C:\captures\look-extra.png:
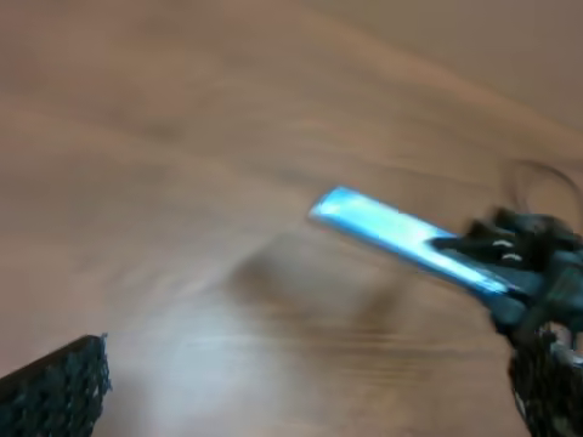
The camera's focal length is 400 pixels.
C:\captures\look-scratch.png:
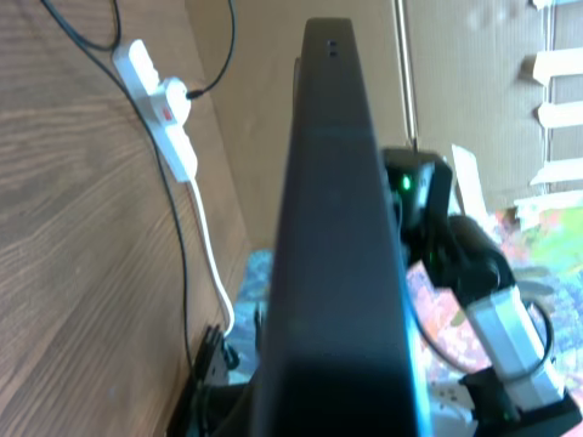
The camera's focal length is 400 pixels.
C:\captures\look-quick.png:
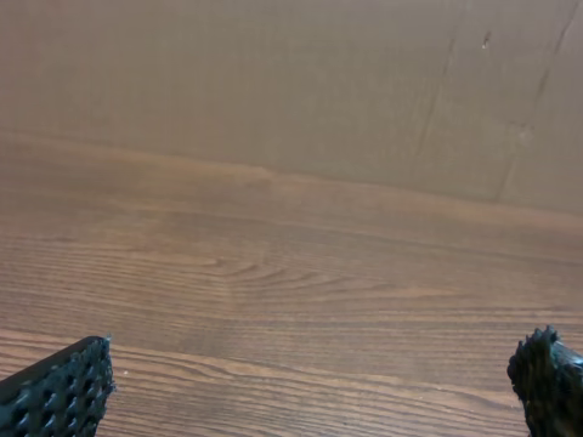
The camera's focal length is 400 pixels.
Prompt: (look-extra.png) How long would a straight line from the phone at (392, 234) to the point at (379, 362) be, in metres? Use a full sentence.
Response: The point at (379, 362) lies at a distance from the phone at (392, 234) of about 0.236 meters.

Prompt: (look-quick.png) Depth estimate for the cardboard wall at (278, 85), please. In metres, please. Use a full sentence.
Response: The photo places the cardboard wall at (278, 85) at a depth of 0.573 meters.

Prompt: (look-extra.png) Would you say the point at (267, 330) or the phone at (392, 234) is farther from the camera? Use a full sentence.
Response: From the camera's viewpoint, the farther of the point at (267, 330) and the phone at (392, 234) is the point at (267, 330).

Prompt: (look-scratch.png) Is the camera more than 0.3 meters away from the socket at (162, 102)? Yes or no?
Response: Yes

